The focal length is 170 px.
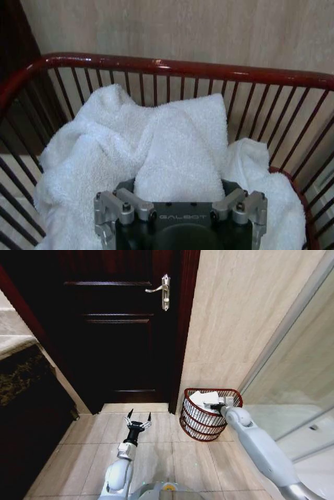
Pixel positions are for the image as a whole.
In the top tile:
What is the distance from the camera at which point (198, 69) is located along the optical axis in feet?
0.757
